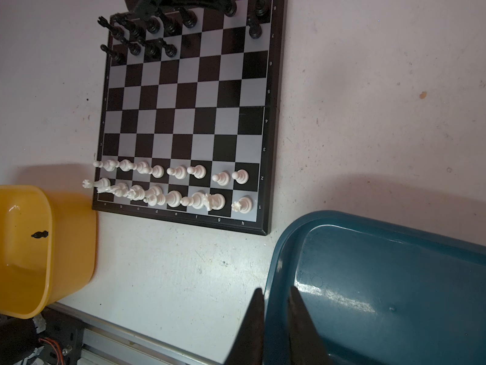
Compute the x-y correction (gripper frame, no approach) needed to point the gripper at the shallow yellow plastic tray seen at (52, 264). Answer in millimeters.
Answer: Left 283 mm and down 120 mm.
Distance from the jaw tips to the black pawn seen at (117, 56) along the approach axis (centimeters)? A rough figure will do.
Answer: Around 29 cm.
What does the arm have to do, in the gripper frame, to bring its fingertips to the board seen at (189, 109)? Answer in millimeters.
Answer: Left 107 mm, up 45 mm and forward 223 mm.
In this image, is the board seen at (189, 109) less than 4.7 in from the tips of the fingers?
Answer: No.
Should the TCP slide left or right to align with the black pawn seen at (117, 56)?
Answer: Left.
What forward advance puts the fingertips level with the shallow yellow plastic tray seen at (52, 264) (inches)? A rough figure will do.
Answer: Around 5 in.
